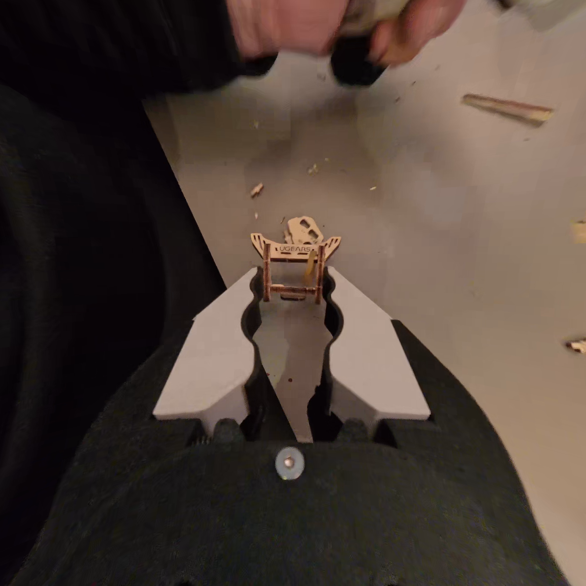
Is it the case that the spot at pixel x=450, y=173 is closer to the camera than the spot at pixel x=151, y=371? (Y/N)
N
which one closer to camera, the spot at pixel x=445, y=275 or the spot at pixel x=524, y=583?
The spot at pixel x=524, y=583
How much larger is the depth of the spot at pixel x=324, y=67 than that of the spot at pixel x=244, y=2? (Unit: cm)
6.3 cm
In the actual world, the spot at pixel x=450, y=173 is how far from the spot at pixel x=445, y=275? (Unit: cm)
7.0 cm
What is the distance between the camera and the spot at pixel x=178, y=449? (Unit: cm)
5.5 cm
